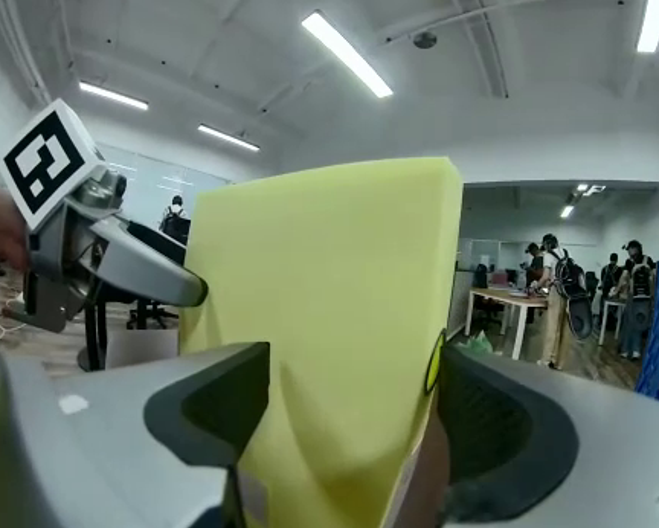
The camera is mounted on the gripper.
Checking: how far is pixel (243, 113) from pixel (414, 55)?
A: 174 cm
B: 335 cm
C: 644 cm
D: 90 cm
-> B
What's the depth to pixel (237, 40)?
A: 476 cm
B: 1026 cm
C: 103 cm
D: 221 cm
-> D
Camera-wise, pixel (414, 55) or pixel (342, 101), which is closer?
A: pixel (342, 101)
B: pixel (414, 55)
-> B
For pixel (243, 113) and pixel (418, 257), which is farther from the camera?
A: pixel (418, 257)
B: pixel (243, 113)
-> B
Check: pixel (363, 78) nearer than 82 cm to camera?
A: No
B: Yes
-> A
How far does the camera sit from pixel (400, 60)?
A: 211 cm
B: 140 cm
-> A
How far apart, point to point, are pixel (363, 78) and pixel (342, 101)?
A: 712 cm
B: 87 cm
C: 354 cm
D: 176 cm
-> D
